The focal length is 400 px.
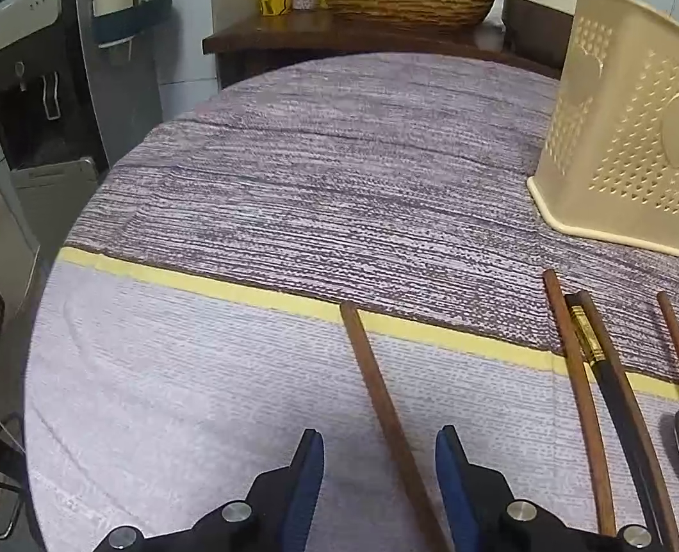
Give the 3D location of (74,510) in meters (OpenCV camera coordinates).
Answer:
(-0.110, 0.085, 0.109)

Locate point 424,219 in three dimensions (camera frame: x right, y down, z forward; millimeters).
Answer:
(48, -33, 223)

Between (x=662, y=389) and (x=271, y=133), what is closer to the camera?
(x=662, y=389)

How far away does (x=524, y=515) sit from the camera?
0.062 metres

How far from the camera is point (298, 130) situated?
0.995 feet

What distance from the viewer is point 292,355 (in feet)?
0.525

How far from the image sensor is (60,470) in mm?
120

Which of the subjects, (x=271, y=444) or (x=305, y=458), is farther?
(x=271, y=444)

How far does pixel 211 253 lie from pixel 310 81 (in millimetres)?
282

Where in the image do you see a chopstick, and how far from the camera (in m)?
[412, 485], 0.121 m

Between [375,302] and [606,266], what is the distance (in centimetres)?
15.1

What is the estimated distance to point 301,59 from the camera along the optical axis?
73.4 cm

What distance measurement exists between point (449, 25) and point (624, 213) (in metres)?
0.669

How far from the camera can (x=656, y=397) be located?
0.457ft

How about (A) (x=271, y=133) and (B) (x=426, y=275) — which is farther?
(A) (x=271, y=133)

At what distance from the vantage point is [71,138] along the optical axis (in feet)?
2.121

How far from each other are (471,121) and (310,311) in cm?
25.9

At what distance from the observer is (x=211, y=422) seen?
0.454 ft
